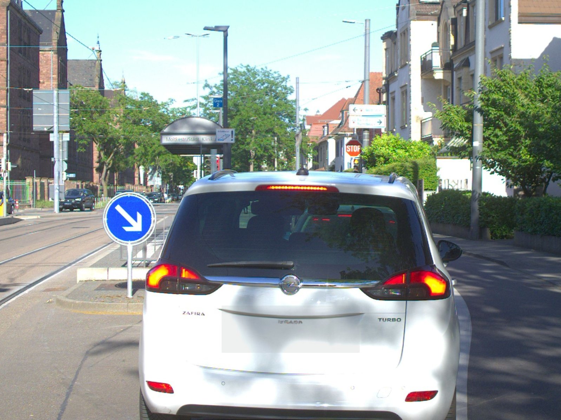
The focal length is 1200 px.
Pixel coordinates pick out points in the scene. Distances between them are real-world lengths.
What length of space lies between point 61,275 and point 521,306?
834 centimetres

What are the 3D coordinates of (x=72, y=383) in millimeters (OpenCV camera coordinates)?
(-1631, 1359, 9439)

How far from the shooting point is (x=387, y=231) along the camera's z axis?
249 inches

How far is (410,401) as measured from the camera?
616 cm

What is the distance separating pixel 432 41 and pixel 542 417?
59.7 meters

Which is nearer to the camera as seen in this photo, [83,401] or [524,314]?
[83,401]

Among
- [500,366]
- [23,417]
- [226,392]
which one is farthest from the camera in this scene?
[500,366]

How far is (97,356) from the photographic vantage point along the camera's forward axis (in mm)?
10893

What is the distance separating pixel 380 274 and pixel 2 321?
27.5 feet

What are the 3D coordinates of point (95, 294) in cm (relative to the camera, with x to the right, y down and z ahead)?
(-237, 107, 1538)

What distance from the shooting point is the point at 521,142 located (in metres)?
34.6

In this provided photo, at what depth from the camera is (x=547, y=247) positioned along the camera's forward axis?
2908 centimetres

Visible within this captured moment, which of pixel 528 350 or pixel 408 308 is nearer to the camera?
pixel 408 308

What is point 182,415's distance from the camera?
6.31 metres

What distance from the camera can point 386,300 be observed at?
247 inches

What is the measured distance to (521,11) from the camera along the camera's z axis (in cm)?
4954

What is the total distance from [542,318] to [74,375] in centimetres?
701

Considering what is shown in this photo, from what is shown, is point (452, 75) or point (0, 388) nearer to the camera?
point (0, 388)

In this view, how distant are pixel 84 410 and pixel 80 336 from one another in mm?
4197

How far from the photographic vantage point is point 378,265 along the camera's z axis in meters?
6.28

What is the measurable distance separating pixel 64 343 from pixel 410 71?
6070 centimetres

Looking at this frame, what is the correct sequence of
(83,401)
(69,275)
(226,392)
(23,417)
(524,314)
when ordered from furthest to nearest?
(69,275), (524,314), (83,401), (23,417), (226,392)

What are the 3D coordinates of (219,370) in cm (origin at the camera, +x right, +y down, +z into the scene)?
(-32, 84, 631)
